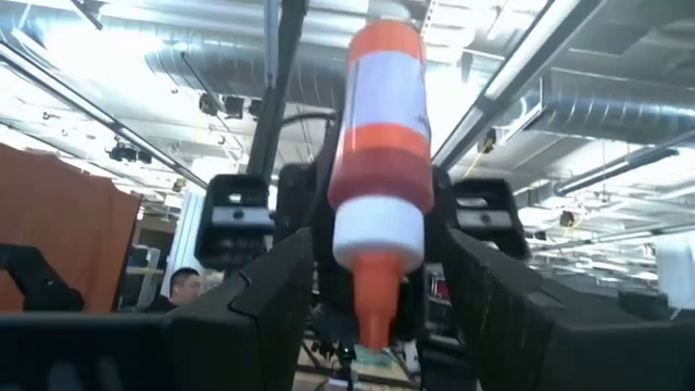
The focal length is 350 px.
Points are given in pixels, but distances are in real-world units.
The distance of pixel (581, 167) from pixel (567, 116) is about 1.80 meters.
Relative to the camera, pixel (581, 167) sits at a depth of 3.94 meters.
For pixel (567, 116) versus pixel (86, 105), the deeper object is pixel (86, 105).
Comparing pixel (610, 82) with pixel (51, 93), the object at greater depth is pixel (51, 93).
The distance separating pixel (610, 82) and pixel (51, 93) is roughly 4.78 meters.
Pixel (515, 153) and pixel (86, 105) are 4.54 meters apart.
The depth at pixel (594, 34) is 2.14 meters.
